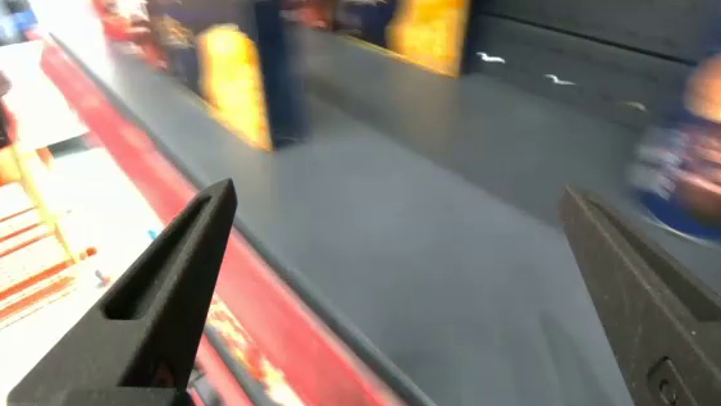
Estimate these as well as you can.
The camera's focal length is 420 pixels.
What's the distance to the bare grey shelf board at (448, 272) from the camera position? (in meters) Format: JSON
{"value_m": 0.240}

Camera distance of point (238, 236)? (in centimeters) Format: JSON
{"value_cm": 25.9}

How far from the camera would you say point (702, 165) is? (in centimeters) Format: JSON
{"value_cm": 24.6}

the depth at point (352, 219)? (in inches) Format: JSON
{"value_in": 10.6}

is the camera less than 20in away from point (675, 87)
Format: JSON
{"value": true}

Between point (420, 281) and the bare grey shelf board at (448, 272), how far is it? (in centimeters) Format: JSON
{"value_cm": 1.8}

